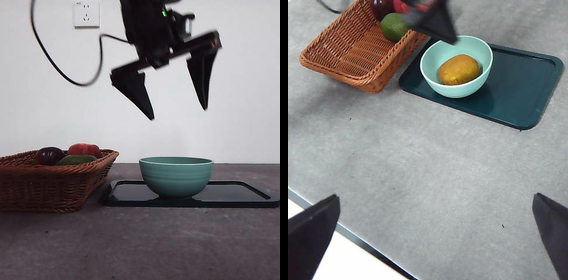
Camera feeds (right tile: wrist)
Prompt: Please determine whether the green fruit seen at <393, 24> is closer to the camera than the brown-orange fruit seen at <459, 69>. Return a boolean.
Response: False

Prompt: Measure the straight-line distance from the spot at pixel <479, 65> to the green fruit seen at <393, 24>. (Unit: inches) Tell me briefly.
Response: It comes to 7.7 inches.

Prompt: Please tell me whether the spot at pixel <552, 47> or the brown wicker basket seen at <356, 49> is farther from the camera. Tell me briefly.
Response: The brown wicker basket seen at <356, 49> is deeper.

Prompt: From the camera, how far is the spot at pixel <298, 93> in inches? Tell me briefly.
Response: Estimated at 21.9 inches.

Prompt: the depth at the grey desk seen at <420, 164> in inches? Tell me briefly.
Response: About 16.1 inches from the camera.

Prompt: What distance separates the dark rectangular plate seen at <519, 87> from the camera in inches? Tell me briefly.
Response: It's 17.5 inches away.

